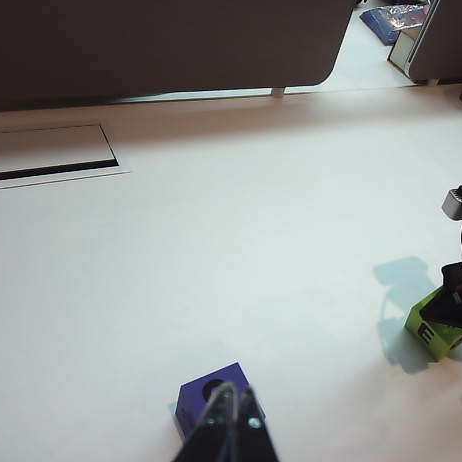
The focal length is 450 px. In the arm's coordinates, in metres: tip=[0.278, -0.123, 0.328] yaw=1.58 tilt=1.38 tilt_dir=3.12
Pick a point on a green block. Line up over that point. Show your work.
Green block: pixel (439, 337)
Where the gripper would land: below the image
Error right in the image ≈ 0.225 m
Error up in the image ≈ 0.243 m
Image right, in the arm's axes = (cos(yaw), sin(yaw)) = (cos(1.58), sin(1.58)) = (-0.009, 1.000)
Image up, in the arm's axes = (-sin(yaw), cos(yaw)) = (-1.000, -0.009)
Move = error right · image right + error up · image up = 0.225 · (-0.009, 1.000) + 0.243 · (-1.000, -0.009) = (-0.245, 0.223) m
Target = tip + move = (0.278, -0.123) + (-0.245, 0.223) = (0.033, 0.100) m
Length of the move = √((-0.245)² + 0.223²) = 0.331 m
Lined up already (within 0.02 m)? 0.331 ≥ 0.02, so no
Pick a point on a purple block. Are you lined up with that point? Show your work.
Purple block: pixel (195, 392)
Where the gripper would land: below the image
Error right in the image ≈ -0.014 m
Error up in the image ≈ 0.139 m
Image right, in the arm's axes = (cos(yaw), sin(yaw)) = (cos(1.58), sin(1.58)) = (-0.009, 1.000)
Image up, in the arm's axes = (-sin(yaw), cos(yaw)) = (-1.000, -0.009)
Move = error right · image right + error up · image up = -0.014 · (-0.009, 1.000) + 0.139 · (-1.000, -0.009) = (-0.139, -0.015) m
Target = tip + move = (0.278, -0.123) + (-0.139, -0.015) = (0.139, -0.138) m
Length of the move = √((-0.139)² + (-0.015)²) = 0.140 m
Lined up (within 0.02 m)? 0.140 ≥ 0.02, so no
